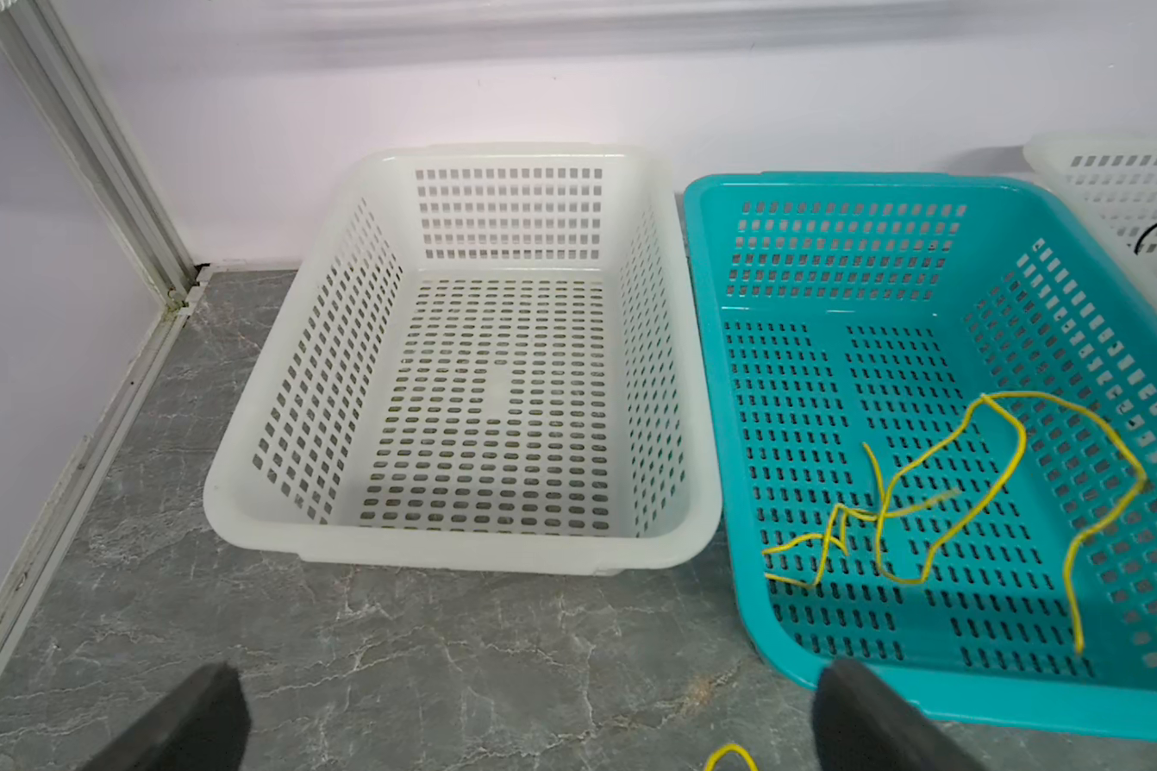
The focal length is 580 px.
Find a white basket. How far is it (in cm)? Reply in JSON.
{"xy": [469, 417], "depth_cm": 44.4}
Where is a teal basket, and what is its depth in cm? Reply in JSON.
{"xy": [889, 296], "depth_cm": 48.6}
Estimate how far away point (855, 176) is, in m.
0.447
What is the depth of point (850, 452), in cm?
41.1
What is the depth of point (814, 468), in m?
0.404
